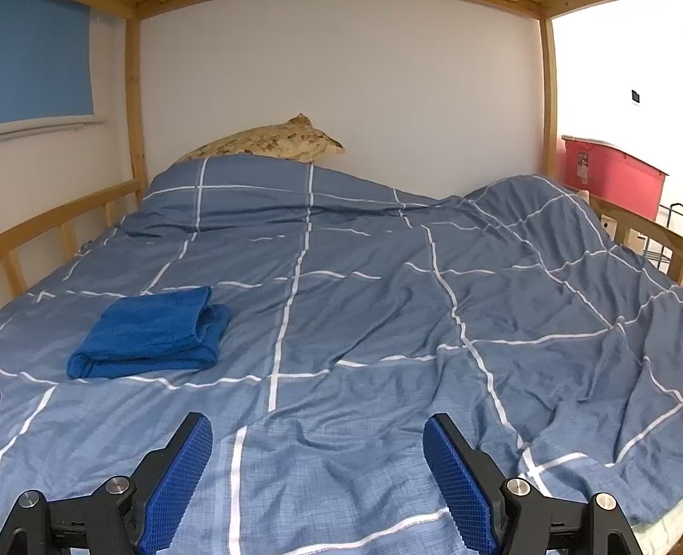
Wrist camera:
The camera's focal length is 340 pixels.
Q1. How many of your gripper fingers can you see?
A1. Two of my gripper fingers are visible.

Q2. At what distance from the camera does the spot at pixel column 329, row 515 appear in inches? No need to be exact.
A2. That's 9 in.

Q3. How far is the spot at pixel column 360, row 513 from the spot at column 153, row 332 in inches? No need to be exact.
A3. Just about 15 in.

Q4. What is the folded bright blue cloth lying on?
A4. A blue bed cover with white lines

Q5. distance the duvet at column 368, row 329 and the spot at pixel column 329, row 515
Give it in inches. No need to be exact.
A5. Close to 13 in.

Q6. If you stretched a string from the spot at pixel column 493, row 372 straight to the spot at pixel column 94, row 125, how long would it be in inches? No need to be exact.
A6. 63 in or so.

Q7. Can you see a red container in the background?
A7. Yes, there is a red container in the background on the right.

